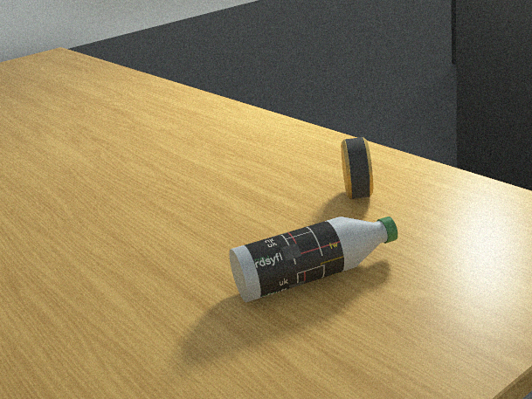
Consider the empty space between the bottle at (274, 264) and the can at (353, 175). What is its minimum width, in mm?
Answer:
105
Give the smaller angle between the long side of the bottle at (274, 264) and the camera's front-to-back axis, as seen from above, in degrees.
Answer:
73
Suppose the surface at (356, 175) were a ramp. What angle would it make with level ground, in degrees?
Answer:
80
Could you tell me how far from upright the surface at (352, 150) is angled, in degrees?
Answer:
60
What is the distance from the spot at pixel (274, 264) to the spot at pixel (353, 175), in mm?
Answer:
227
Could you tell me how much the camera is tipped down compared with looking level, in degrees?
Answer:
26
